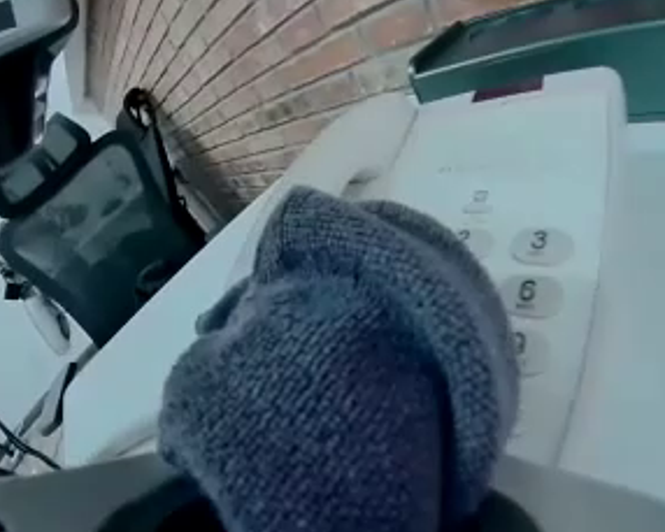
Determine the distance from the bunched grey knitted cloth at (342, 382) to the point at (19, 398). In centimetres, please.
Best guess: 380.6 cm.
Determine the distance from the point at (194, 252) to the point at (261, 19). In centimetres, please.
Best guess: 68.2 cm.
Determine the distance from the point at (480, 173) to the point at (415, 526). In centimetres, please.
Best guess: 13.3 cm.
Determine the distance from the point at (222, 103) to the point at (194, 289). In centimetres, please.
Best guess: 71.9 cm.
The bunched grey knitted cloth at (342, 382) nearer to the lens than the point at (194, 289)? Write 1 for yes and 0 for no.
1
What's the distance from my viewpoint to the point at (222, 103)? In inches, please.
Somewhere near 34.9 in.
